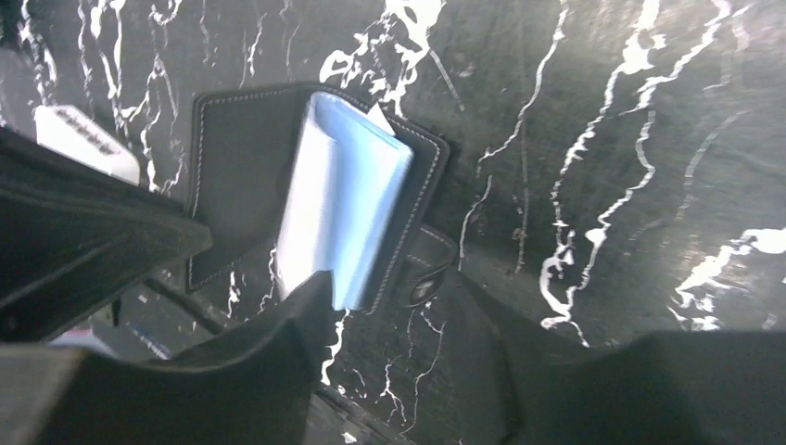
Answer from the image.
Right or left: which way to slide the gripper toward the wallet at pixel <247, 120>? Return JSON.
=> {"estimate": "left"}
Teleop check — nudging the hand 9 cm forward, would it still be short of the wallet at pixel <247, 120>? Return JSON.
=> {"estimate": false}
